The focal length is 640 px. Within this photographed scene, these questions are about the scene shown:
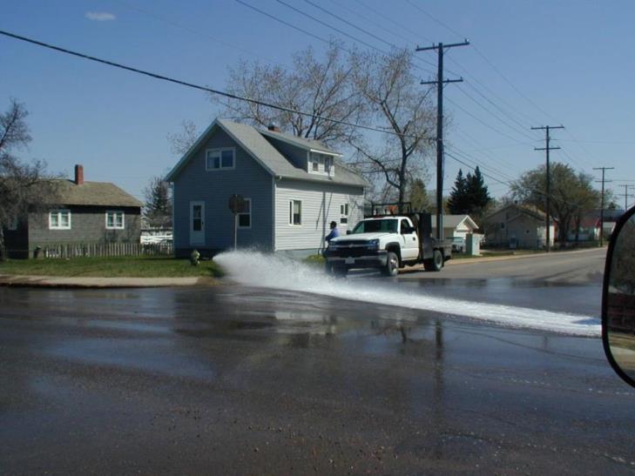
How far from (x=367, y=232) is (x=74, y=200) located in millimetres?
27577

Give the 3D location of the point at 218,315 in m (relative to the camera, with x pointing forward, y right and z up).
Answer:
(12.35, -1.91, -1.49)

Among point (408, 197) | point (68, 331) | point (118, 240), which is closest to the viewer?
point (68, 331)

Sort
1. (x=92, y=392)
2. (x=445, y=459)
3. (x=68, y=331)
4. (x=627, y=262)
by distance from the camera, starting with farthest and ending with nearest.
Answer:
(x=68, y=331) → (x=92, y=392) → (x=445, y=459) → (x=627, y=262)

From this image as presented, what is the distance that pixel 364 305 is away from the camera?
1361 centimetres

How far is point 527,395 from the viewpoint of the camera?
6.41m

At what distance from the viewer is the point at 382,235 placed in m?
22.3

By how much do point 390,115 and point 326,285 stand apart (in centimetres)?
3177

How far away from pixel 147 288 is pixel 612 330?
57.5ft

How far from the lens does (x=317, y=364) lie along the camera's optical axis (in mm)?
7871

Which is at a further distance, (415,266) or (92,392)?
(415,266)

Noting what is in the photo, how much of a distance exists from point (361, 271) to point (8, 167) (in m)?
18.7

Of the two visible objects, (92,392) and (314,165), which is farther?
(314,165)

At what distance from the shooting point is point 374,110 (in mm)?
48497

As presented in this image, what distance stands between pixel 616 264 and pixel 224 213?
31.2 m

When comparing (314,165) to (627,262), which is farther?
(314,165)

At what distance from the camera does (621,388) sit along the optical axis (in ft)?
22.0

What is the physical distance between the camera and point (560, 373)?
736cm

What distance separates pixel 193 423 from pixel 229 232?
2825 cm

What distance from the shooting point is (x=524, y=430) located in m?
5.35

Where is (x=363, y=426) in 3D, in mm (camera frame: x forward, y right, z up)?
(5480, 395, -1615)

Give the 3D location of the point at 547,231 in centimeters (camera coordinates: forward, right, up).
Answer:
(6592, 2364, 63)

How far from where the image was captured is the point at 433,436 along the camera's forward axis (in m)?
5.24
